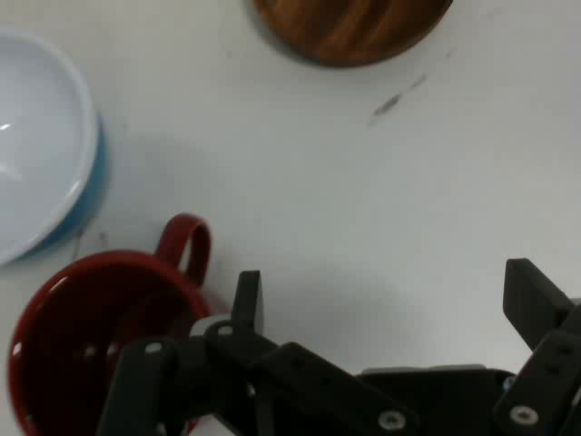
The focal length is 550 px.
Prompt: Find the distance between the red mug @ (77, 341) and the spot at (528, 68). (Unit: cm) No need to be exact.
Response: Around 31 cm.

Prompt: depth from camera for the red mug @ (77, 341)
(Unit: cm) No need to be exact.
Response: Around 29 cm.

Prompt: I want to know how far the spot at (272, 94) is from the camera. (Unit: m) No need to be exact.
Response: Around 0.36 m.

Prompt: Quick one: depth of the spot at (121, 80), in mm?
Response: Around 370 mm.

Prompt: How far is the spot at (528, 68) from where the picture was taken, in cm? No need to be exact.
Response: Around 34 cm.

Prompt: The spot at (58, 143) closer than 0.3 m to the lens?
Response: No.

